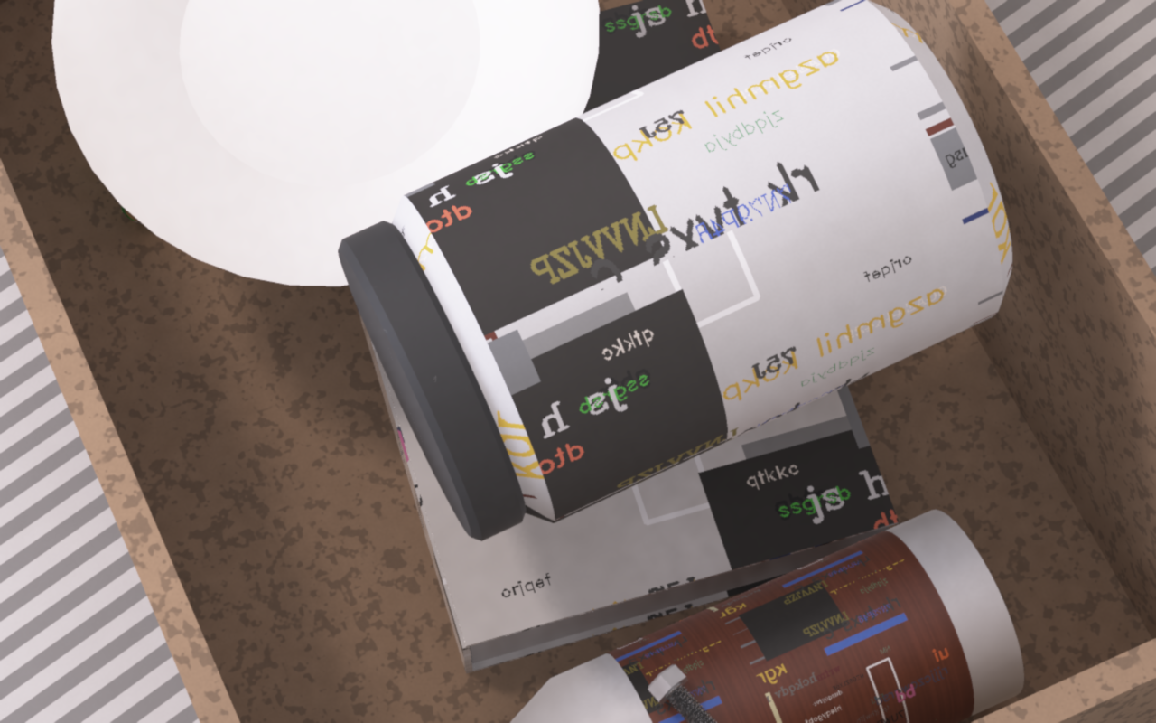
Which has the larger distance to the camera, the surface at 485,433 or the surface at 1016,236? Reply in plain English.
The farther one is the surface at 1016,236.

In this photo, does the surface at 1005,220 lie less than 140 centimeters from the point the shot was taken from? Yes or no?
yes

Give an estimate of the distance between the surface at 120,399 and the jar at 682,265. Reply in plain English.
About 23 centimeters, straight-line.

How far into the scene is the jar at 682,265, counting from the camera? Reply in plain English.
65 centimeters, roughly.

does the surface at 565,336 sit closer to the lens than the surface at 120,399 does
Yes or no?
yes

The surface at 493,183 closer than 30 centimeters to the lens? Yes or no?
no

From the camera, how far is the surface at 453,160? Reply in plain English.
Roughly 75 centimeters from the viewpoint.

